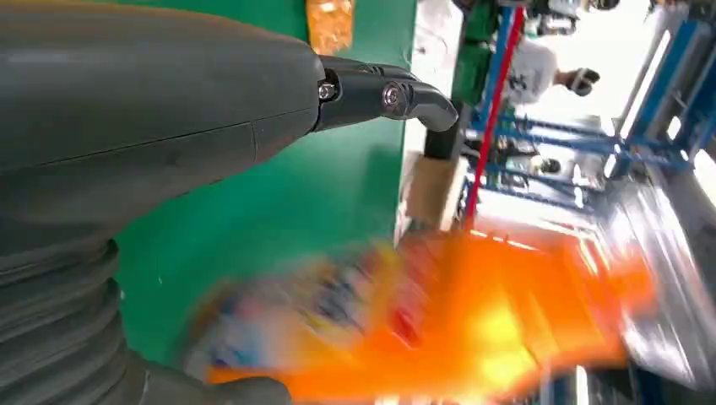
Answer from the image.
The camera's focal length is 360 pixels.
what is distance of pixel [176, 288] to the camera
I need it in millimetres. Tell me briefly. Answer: Pixel [176, 288] is at a depth of 334 mm.
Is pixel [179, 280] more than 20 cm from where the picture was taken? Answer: yep
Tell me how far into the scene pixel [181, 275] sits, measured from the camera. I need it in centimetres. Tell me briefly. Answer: The distance between the lens and pixel [181, 275] is 33.6 cm.
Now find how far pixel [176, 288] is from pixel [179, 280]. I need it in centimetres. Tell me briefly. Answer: Between pixel [179, 280] and pixel [176, 288], the distance is 0.8 cm.
